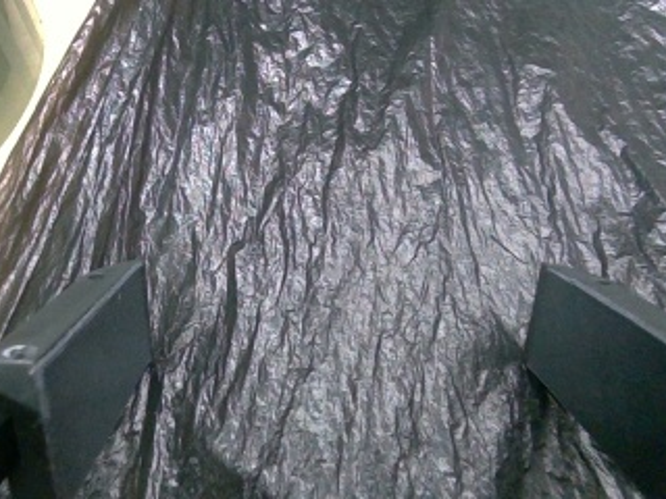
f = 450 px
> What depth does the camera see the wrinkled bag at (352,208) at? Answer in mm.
I'd say 119 millimetres.
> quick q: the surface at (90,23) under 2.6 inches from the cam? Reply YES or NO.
NO
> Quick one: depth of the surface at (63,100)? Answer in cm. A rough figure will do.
14 centimetres or so.
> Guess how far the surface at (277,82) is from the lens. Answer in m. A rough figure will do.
About 0.15 metres from the camera.
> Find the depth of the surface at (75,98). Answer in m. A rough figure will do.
The depth is 0.14 metres.
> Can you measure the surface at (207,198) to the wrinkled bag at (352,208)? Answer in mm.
Estimated: 39 millimetres.
